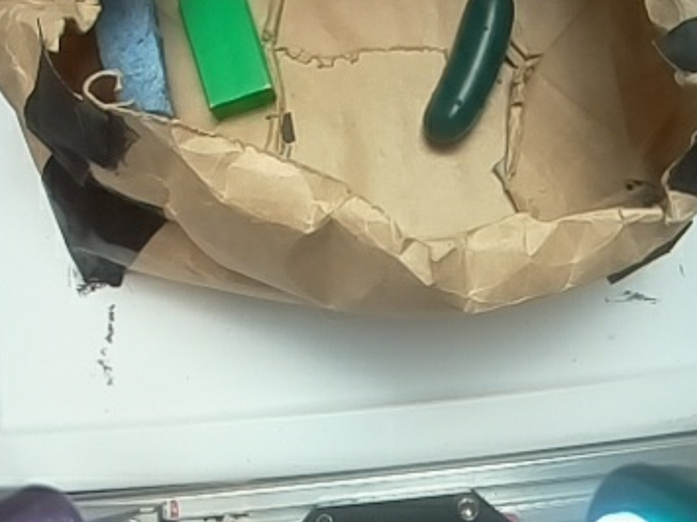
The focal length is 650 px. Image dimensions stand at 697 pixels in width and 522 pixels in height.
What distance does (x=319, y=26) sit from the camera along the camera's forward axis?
32.0 cm

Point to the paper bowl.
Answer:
[315,240]

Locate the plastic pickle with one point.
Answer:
[472, 65]

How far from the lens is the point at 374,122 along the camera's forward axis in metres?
0.315

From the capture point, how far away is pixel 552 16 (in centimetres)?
32.1

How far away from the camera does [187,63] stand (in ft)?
1.022

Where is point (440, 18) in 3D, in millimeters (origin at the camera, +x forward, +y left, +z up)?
(323, -45, 119)

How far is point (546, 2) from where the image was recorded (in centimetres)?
32.3

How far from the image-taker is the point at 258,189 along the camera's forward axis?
0.206 metres

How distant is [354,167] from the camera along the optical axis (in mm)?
311

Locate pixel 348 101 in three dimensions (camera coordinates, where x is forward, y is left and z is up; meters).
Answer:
(0.316, 0.000, 0.077)

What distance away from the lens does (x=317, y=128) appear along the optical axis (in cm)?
31.3
